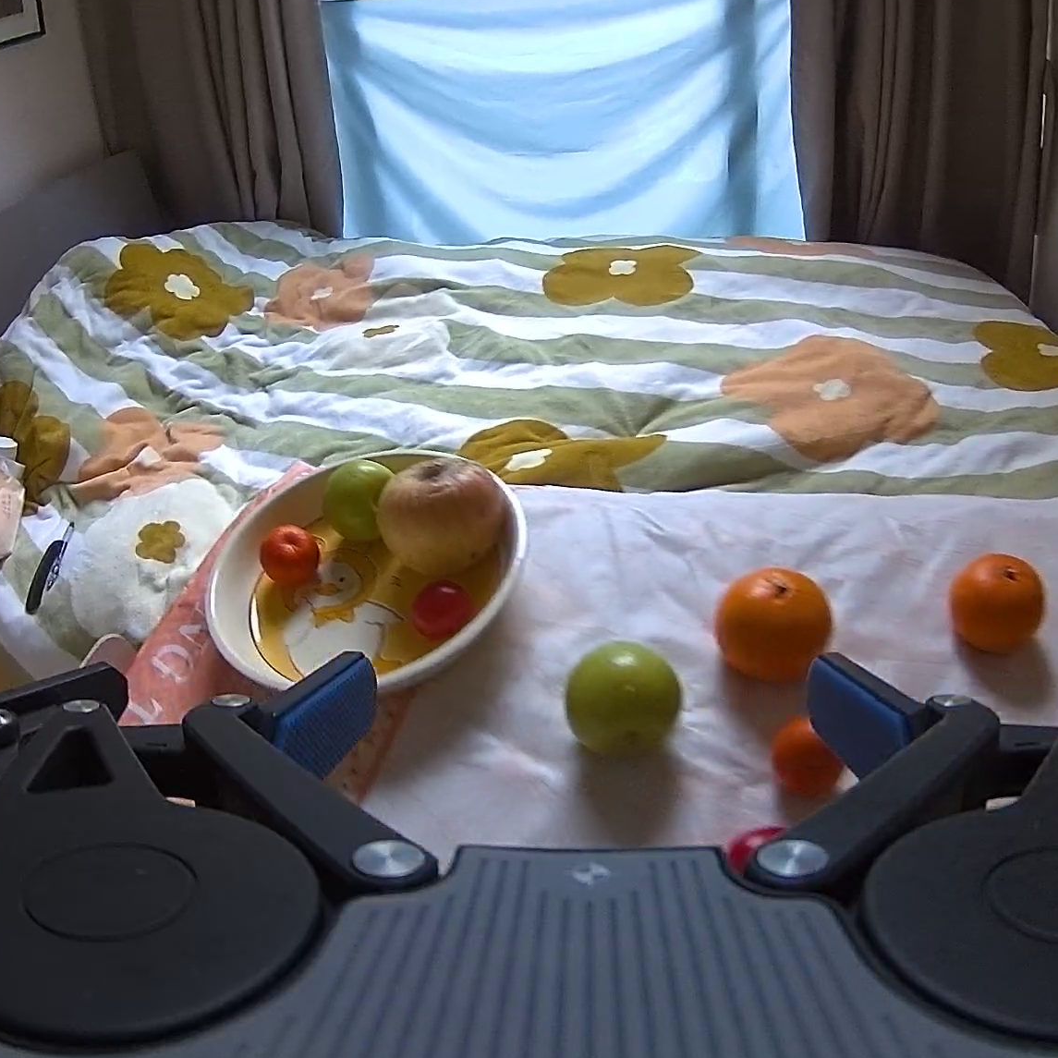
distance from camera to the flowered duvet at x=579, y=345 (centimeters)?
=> about 99.5 cm
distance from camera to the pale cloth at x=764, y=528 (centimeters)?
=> about 42.3 cm
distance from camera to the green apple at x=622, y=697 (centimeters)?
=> about 29.1 cm
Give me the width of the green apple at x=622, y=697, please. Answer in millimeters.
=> about 53 mm
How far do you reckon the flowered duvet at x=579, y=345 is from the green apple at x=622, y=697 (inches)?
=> about 30.3 in
